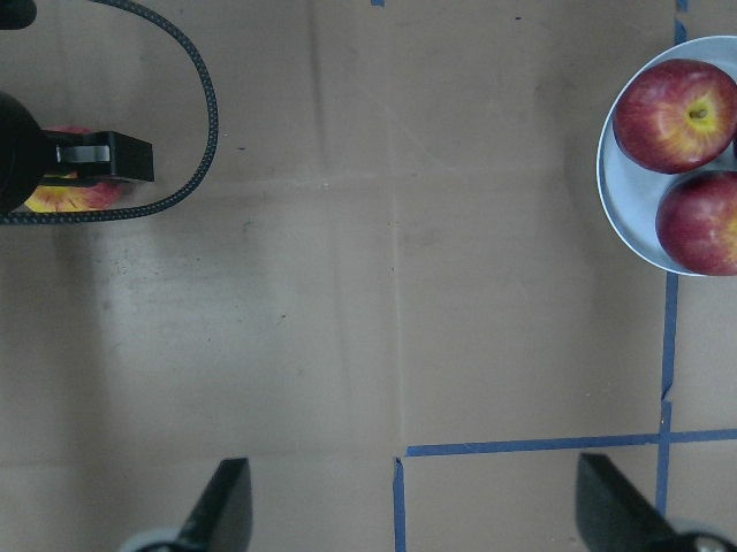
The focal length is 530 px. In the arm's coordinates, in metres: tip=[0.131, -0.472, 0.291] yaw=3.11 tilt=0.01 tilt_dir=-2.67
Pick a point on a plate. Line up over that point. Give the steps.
Plate: at (630, 190)
Where the gripper would land: (385, 310)
Error right in the picture ≈ 0.200 m
Error up in the picture ≈ 0.096 m
Picture right, in the arm's axes = (cos(yaw), sin(yaw)) = (cos(3.11), sin(3.11)) = (-1.000, 0.032)
Picture up, in the arm's axes = (-sin(yaw), cos(yaw)) = (-0.032, -1.000)
Move = error right * picture right + error up * picture up = 0.200 * (-1.000, 0.032) + 0.096 * (-0.032, -1.000) = (-0.203, -0.090) m
Goal = tip + move = (0.131, -0.472) + (-0.203, -0.090) = (-0.072, -0.562) m
Length of the move = sqrt((-0.203)^2 + (-0.090)^2) = 0.222 m
Lined up before the move (within 0.02 m)? 0.222 >= 0.02, so no
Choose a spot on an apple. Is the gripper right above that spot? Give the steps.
Apple: at (676, 112)
Where the gripper would land: (385, 310)
Error right in the picture ≈ 0.196 m
Error up in the picture ≈ 0.144 m
Picture right, in the arm's axes = (cos(yaw), sin(yaw)) = (cos(3.11), sin(3.11)) = (-1.000, 0.032)
Picture up, in the arm's axes = (-sin(yaw), cos(yaw)) = (-0.032, -1.000)
Move = error right * picture right + error up * picture up = 0.196 * (-1.000, 0.032) + 0.144 * (-0.032, -1.000) = (-0.201, -0.138) m
Goal = tip + move = (0.131, -0.472) + (-0.201, -0.138) = (-0.070, -0.610) m
Length of the move = sqrt((-0.201)^2 + (-0.138)^2) = 0.244 m
Lined up (within 0.02 m)? 0.244 >= 0.02, so no
